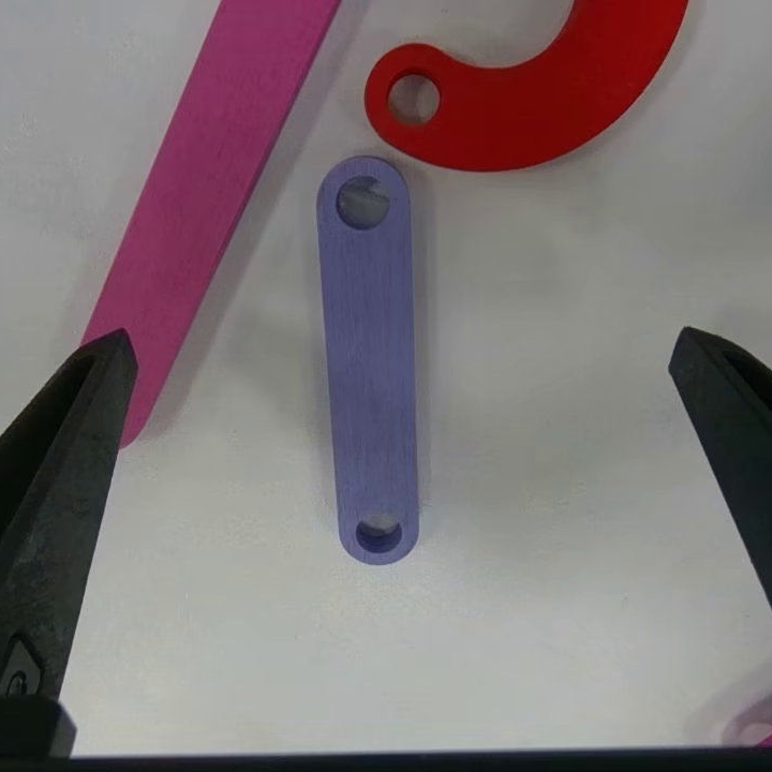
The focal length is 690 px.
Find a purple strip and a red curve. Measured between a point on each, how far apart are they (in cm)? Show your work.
Purple strip: at (368, 365), depth: about 14.3 cm
Red curve: at (535, 97), depth: about 12.6 cm
Offset in the image plane: about 5.7 cm
Depth offset = 14.3 - 12.6 = 1.7 cm
Total distance = sqrt(offset in the image plane^2 + depth offset^2) = sqrt(5.7^2 + 1.7^2) = 5.9 cm
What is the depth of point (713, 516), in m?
0.161
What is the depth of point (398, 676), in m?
0.174
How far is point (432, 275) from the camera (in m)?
0.142
